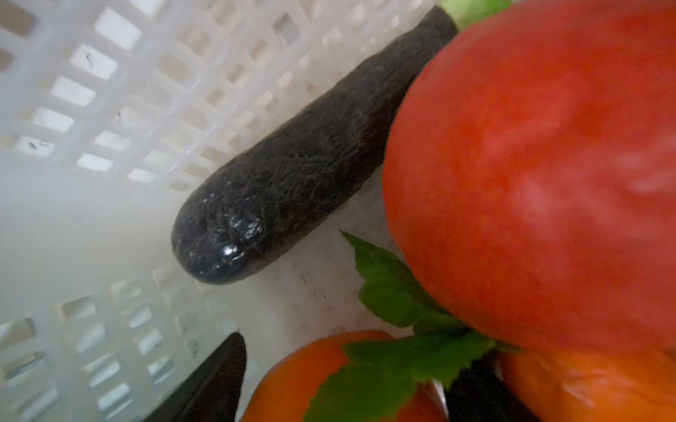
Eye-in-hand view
viewer distance to the surface at (168, 104)	7.9 cm.
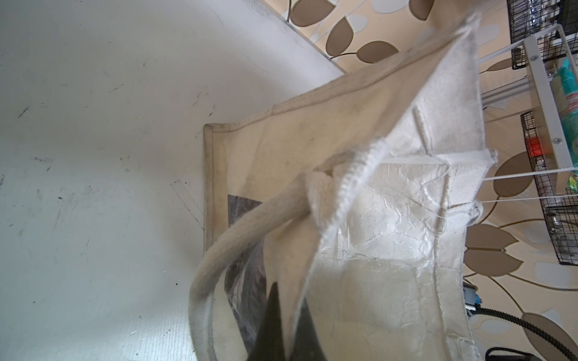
viewer distance to the surface at (77, 221)	20.2 cm.
